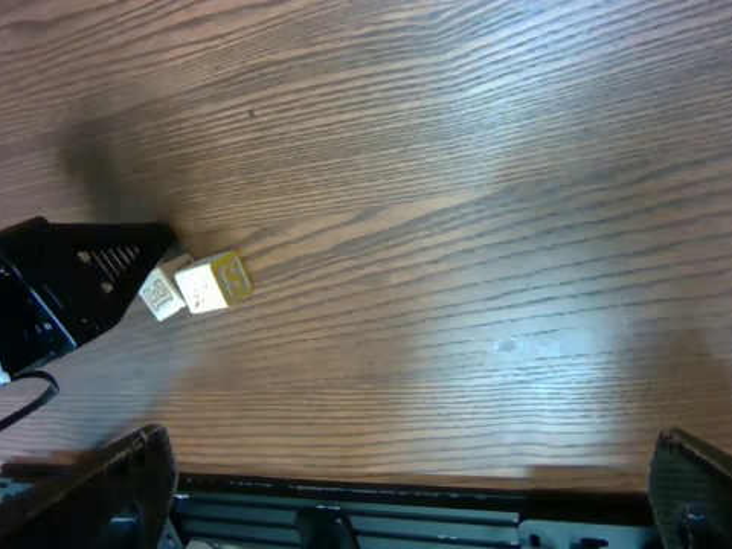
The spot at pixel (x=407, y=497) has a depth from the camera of fourteen inches.
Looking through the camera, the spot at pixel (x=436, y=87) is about ten inches away.
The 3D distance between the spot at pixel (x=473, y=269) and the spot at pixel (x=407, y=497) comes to seven inches.
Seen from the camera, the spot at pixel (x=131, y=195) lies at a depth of fourteen inches.
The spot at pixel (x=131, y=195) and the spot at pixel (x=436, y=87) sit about nine inches from each other.
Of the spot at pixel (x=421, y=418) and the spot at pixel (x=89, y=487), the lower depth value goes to the spot at pixel (x=89, y=487).
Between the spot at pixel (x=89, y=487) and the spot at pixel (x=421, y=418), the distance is eleven inches.
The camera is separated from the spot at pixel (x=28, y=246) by ten inches.
